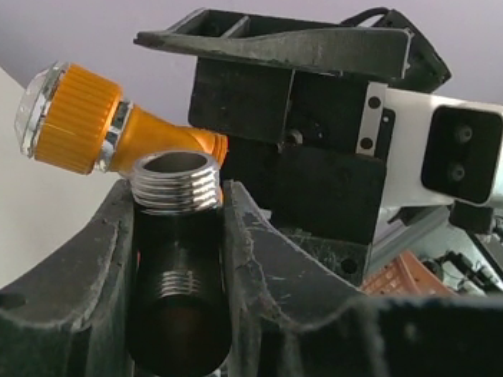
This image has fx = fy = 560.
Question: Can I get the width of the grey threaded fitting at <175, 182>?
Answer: 20 mm.

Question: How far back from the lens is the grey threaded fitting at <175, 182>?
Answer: 124 mm.

